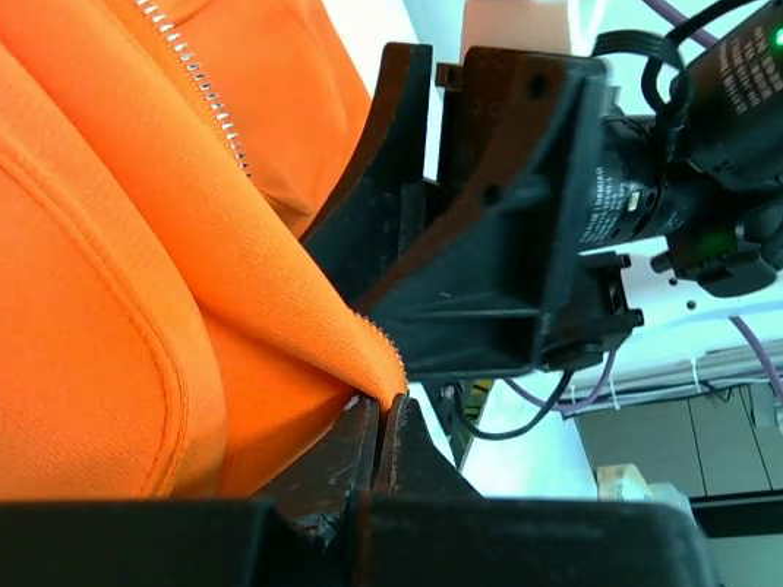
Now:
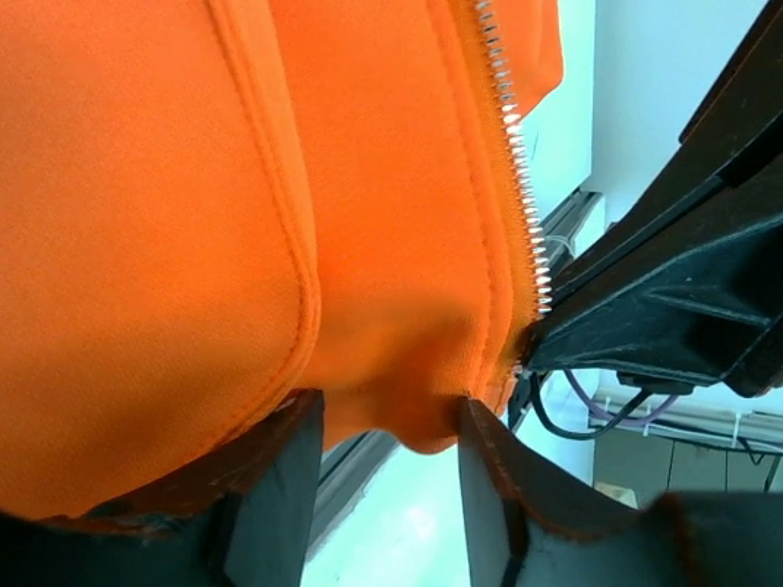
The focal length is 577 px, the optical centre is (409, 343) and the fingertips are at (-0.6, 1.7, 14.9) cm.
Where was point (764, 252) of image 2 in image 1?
[509, 254]
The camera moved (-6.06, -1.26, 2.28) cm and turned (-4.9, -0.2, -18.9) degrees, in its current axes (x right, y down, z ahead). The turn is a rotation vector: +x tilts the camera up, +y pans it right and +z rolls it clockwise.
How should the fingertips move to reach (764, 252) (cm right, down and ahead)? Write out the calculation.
Match in image 1: (509, 254)
Lens distortion: small
Without the rotation = (509, 254) rotated by (4.9, 0.2, 18.9) degrees = (544, 242)
Shift in x = 544 - 764 = -220 px
Pixels from centre = 544 - 409 = 135 px
Depth = (focal length * move right - pixels from centre * move ahead) / shift = (577 * (-6.06) - 135 * 2.28) / (-220) = (-3496.62 - 307.8) / (-220) = -3804.42 / (-220) = 17.3 cm
Right of the camera ≈ 10.8 cm
Down from the camera ≈ -2.8 cm
Offset = (right, down, depth) - fingertips = (10.8, -2.8, 17.3) - (-0.6, 1.7, 14.9) = (11.4, -4.5, 2.4) cm
Would closing now pinch that exact spot? no
